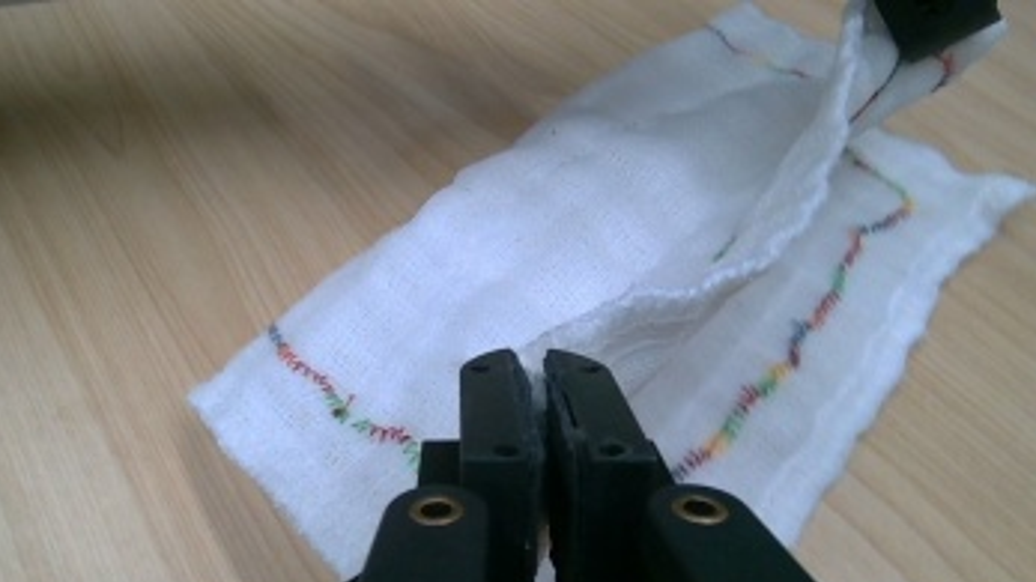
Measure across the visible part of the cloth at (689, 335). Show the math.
Physical span ≈ 15.8 cm
Edges: (528, 131), (816, 497)
Span in pixels = √((816 − 528)² + (497 − 131)²) = 466 px
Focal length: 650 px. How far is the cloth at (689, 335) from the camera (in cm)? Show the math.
Distance = focal length × physical span ÷ span in pixels = 650 × 15.8 ÷ 466 = 22.0 cm
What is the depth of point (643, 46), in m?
0.287
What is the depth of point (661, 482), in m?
0.078
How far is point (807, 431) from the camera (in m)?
0.190
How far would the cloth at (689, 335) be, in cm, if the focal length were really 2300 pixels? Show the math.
Distance = focal length × physical span ÷ span in pixels = 2300 × 15.8 ÷ 466 = 78.0 cm
